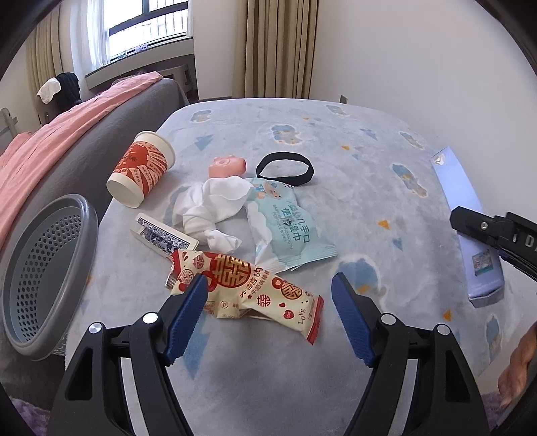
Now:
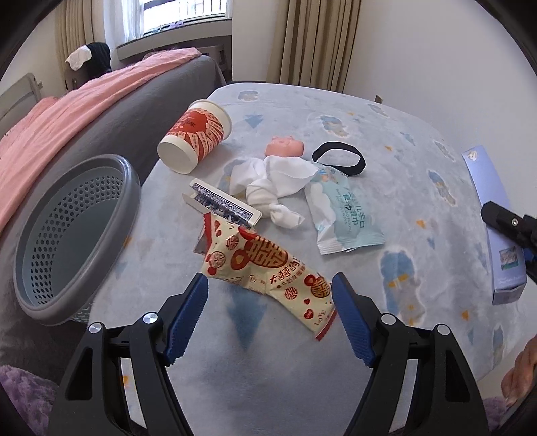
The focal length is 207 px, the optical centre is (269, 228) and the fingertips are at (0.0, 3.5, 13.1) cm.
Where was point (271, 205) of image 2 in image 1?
[206, 232]
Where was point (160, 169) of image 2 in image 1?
[114, 205]
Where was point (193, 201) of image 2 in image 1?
[139, 236]
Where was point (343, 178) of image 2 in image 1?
[287, 190]
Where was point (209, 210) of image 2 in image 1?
[154, 243]
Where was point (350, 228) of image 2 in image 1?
[291, 245]
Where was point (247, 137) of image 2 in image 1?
[194, 161]
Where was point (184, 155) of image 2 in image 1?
[129, 191]
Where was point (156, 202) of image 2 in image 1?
[111, 239]
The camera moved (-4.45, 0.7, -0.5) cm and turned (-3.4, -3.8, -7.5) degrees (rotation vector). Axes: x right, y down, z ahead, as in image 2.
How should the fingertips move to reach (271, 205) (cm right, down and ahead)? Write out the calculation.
Match in image 1: (206, 232)
Lens distortion: small
Corrected for the turn = (206, 232) rotated by (3.4, 3.8, 7.5) degrees = (221, 213)
Disparity in x = 221 - 271 = -50 px
Pixels from centre = 221 - 269 = -48 px
Depth = (focal length * move right - pixels from centre * move ahead) / disparity = (207 * (-4.45) - (-48) * (-0.5)) / (-50) = (-921.15 - 24) / (-50) = -945.15 / (-50) = 18.9 cm
Right of the camera = (x - centre x) * depth / focal length = (271 - 269) * 18.9 / 207 = 0.2 cm
Down from the camera = (y - centre y) * depth / focal length = (205 - 228) * 18.9 / 207 = -2.1 cm
Offset = (right, down, depth) - fingertips = (0.2, -2.1, 18.9) - (0.0, 3.5, 13.1) = (0.2, -5.6, 5.8) cm
Would the fingertips close on that exact spot? no
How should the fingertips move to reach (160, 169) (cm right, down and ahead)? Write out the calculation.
Match in image 1: (114, 205)
Lens distortion: too large to triangulate
Depth ≈ 23.9 cm
Right of the camera ≈ -14.5 cm
Down from the camera ≈ -7.9 cm
Offset = (right, down, depth) - fingertips = (-14.5, -7.9, 23.9) - (0.0, 3.5, 13.1) = (-14.5, -11.4, 10.8) cm
Would the fingertips close on that exact spot? no
